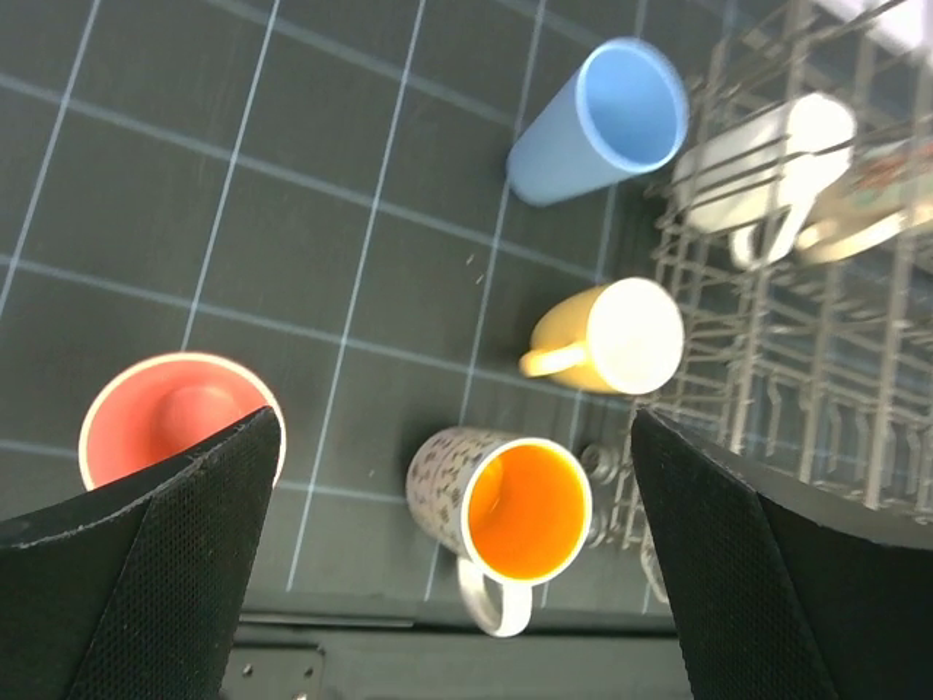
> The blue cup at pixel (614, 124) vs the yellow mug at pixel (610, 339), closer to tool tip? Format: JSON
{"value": "yellow mug"}
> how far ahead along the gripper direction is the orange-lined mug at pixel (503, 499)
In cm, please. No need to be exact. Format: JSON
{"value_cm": 11}
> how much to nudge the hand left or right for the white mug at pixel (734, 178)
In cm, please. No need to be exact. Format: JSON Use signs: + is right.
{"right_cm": 20}
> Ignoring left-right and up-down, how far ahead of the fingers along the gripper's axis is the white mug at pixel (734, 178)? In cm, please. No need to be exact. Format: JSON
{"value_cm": 29}
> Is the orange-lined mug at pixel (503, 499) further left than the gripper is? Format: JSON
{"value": false}
